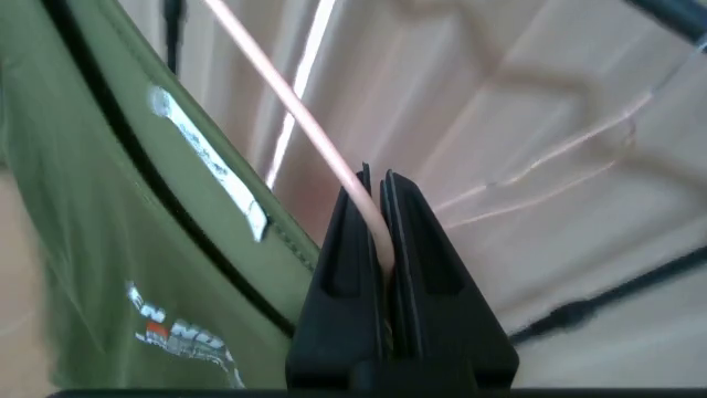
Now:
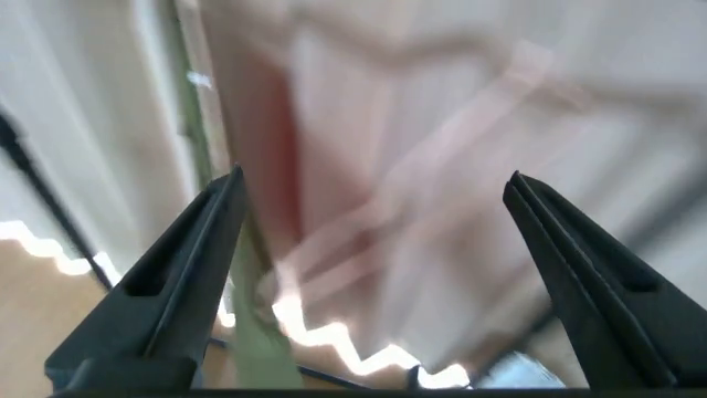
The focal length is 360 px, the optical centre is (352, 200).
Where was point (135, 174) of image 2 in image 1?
[225, 88]
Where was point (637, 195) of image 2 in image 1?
[648, 260]
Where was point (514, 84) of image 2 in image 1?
[584, 125]
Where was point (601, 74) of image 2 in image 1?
[659, 141]
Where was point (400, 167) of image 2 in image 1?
[457, 163]
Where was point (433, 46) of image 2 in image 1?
[533, 69]
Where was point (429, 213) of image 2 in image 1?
[462, 214]
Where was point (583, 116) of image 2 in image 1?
[630, 172]
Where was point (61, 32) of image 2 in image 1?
out of view
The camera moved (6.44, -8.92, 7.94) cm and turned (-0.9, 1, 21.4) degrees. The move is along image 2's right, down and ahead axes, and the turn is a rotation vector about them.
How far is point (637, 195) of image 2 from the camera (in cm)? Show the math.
Match in image 1: (648, 260)
Lens distortion: small
Corrected for the turn = (648, 260) rotated by (0.9, -1, -21.4) degrees = (638, 144)
Disparity in y = 144 − 195 = -51 px
Pixels from centre = 144 − 200 = -56 px
Depth = (focal length × move down − pixels from centre × move ahead) / disparity = (360 × (-8.92) − (-56) × 7.94) / (-51) = (-3211.2 − (-444.64)) / (-51) = -2766.56 / (-51) = 54.2 cm
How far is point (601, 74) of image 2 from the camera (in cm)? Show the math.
Match in image 1: (659, 141)
Lens distortion: small
Corrected for the turn = (659, 141) rotated by (0.9, -1, -21.4) degrees = (607, 30)
Disparity in y = 30 − 74 = -44 px
Pixels from centre = 30 − 200 = -170 px
Depth = (focal length × move down − pixels from centre × move ahead) / disparity = (360 × (-8.92) − (-170) × 7.94) / (-44) = (-3211.2 − (-1349.8)) / (-44) = -1861.4 / (-44) = 42.3 cm
